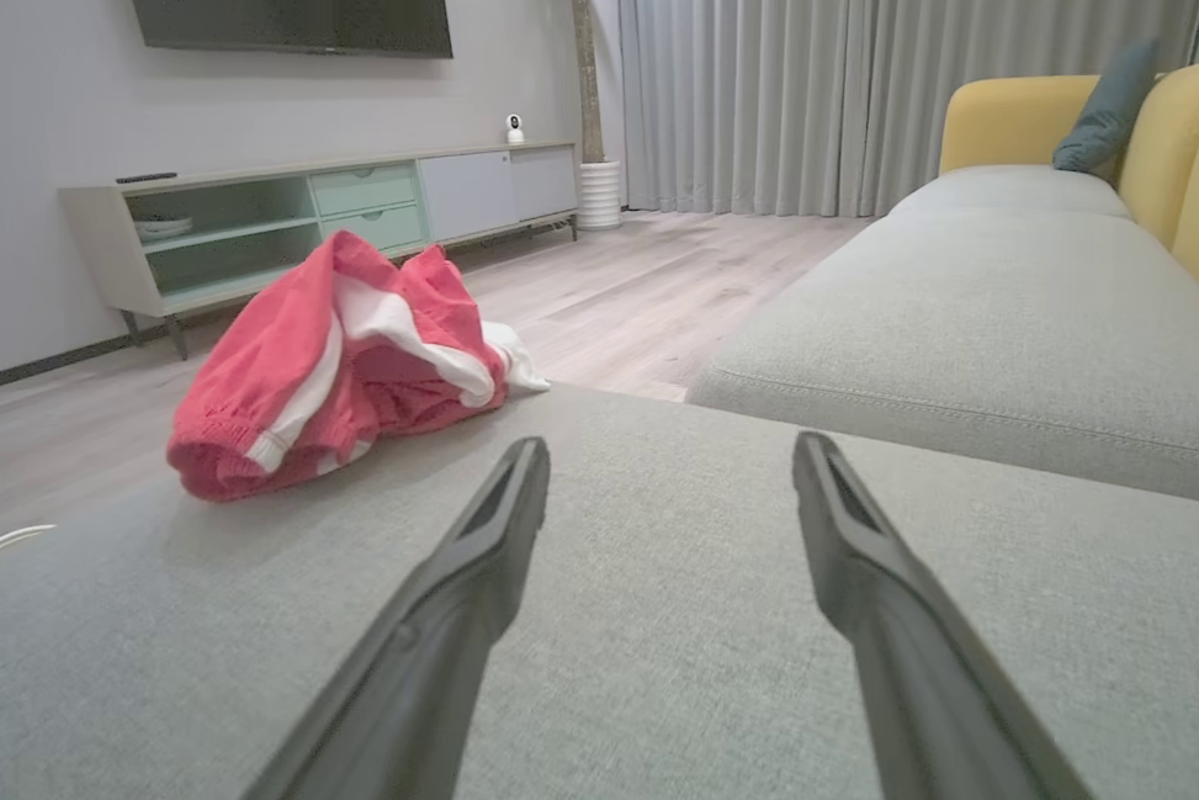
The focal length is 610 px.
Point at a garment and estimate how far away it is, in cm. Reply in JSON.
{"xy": [333, 381], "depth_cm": 36.2}
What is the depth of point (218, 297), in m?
1.86
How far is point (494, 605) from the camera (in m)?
0.08
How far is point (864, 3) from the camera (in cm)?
320.0
